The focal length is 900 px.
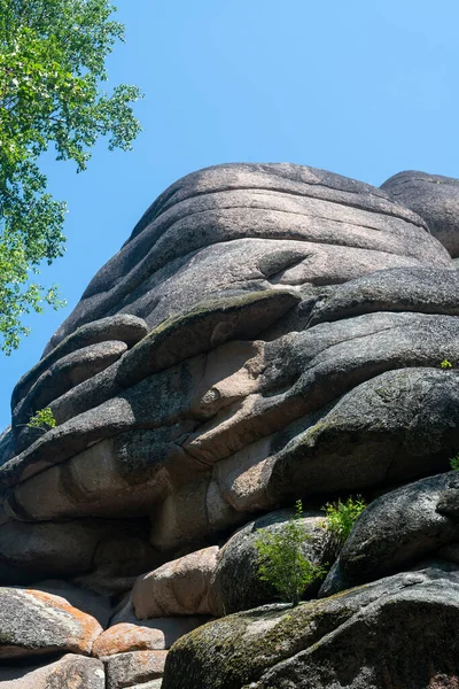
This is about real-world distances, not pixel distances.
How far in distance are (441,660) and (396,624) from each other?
51cm

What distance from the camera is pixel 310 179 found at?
2783 cm

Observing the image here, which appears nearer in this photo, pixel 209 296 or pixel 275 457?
pixel 275 457

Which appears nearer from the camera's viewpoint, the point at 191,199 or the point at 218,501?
the point at 218,501

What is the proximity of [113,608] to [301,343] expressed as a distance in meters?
6.51

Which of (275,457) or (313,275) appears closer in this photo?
(275,457)

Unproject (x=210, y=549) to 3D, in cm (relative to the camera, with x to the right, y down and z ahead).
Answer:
(-34, 366, 1614)

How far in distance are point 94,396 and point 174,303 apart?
3356 millimetres

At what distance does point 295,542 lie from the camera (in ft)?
36.8

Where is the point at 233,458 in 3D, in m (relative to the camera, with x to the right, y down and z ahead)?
(0.08, 2.14, 16.94)

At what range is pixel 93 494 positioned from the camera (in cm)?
1834

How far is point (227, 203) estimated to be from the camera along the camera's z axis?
2491 cm

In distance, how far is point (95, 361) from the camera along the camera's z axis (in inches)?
822

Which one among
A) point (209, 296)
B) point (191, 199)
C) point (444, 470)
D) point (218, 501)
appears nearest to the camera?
point (444, 470)

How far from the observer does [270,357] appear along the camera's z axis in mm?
17625

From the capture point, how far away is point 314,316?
703 inches

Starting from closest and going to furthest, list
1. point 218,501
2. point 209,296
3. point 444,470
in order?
point 444,470, point 218,501, point 209,296

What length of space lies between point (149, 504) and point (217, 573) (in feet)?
14.8

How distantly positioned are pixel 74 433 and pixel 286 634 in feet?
32.6

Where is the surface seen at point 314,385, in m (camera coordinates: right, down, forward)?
(1.47, 0.70, 15.52)

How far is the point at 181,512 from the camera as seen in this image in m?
17.6

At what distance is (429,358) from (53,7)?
2165cm

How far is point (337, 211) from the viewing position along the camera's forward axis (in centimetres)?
2584
